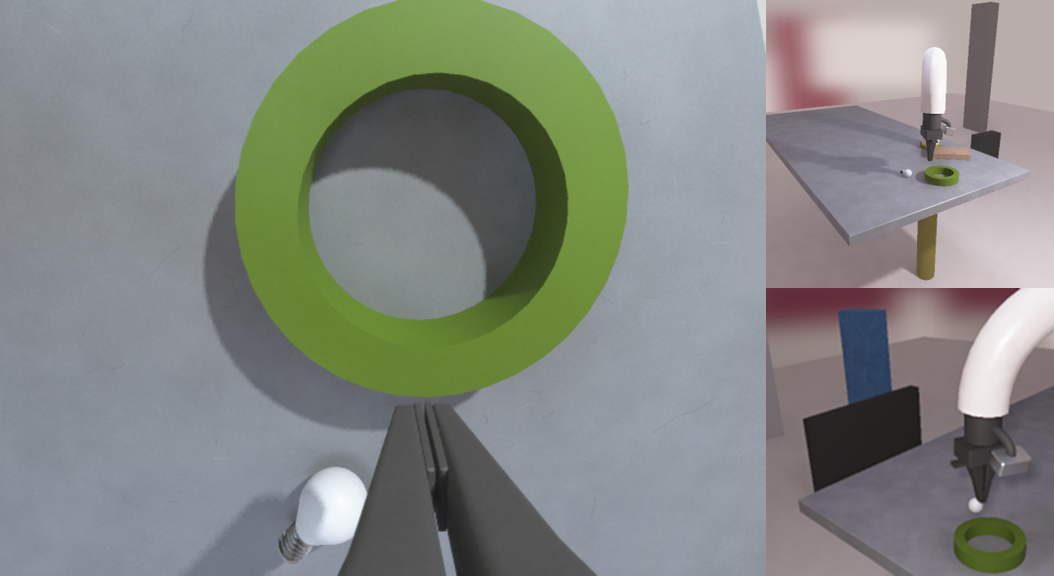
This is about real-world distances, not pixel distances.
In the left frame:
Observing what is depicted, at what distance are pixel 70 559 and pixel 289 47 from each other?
216 mm

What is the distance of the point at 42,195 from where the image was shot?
5.38 inches

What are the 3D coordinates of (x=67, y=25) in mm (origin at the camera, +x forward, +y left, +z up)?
(124, 92, 76)

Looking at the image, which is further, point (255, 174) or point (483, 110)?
point (483, 110)

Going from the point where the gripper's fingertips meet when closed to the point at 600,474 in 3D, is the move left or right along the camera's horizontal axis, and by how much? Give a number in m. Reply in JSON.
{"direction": "right", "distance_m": 0.081}

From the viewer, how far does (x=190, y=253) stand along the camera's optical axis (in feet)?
0.471

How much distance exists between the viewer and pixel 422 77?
114mm

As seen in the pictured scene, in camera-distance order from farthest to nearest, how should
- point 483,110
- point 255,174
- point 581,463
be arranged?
point 581,463 > point 483,110 > point 255,174

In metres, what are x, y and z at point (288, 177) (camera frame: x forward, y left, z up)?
(0.115, 0.025, 0.030)

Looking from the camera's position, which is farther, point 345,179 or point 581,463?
point 581,463

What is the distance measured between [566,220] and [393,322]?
0.205ft

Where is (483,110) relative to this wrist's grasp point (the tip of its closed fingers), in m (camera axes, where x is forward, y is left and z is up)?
(0.042, -0.023, 0.086)

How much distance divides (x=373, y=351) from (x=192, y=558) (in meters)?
0.131

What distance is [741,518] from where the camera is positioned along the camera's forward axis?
18.4 cm

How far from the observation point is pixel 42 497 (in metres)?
0.168

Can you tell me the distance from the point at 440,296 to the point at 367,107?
0.067 m

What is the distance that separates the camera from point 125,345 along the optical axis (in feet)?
0.499

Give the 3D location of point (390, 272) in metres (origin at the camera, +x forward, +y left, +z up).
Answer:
(0.148, -0.003, 0.006)

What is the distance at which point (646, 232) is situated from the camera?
147 mm

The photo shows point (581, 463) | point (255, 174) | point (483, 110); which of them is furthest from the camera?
point (581, 463)

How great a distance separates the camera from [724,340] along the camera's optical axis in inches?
6.30

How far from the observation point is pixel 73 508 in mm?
170

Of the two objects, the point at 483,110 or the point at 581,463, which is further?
the point at 581,463

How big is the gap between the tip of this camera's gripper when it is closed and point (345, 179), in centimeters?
8.3

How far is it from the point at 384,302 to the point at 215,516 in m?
0.114

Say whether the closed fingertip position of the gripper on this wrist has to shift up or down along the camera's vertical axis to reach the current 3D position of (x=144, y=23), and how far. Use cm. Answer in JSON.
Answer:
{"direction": "up", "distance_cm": 10.7}

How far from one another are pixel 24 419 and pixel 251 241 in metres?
0.121
